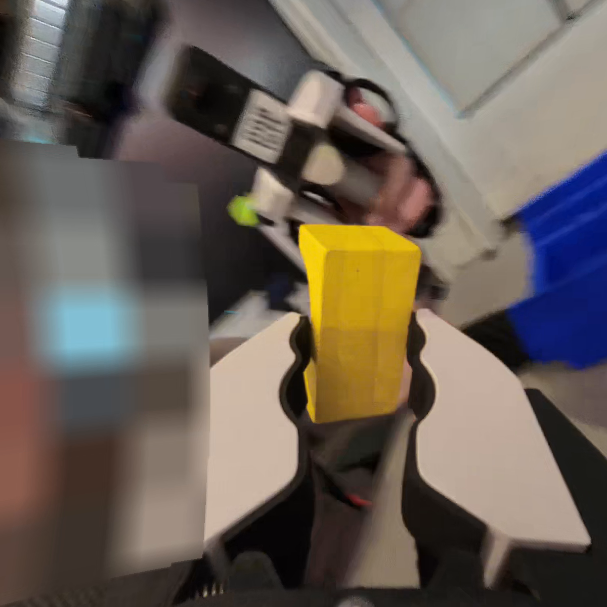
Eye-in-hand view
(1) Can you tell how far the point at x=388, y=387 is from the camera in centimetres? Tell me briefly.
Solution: About 13.2 centimetres.
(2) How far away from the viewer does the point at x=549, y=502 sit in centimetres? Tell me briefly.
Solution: Maybe 6.0 centimetres.
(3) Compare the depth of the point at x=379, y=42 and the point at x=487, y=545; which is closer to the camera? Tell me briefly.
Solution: The point at x=487, y=545 is nearer.
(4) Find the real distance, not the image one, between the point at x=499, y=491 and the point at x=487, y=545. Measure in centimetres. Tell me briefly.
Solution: Roughly 1.0 centimetres.
